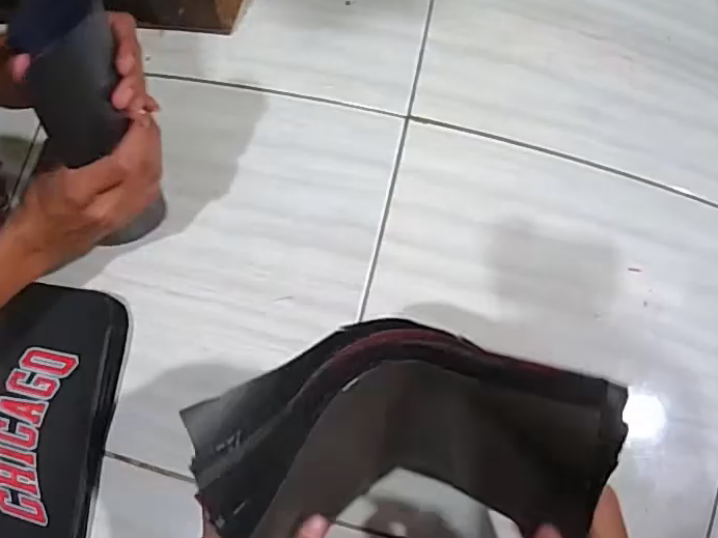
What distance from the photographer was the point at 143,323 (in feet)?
1.912

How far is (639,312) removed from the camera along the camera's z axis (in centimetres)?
59.2

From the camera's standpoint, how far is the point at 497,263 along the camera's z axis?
59.6 centimetres

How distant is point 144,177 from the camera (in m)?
0.471

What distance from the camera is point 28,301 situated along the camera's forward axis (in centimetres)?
57.5

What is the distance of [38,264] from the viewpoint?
0.483 meters

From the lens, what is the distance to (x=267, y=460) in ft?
1.129

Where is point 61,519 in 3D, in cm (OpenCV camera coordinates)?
(-27.4, 23.3, 51.9)

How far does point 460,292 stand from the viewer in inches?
23.12

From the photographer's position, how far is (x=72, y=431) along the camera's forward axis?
535 millimetres
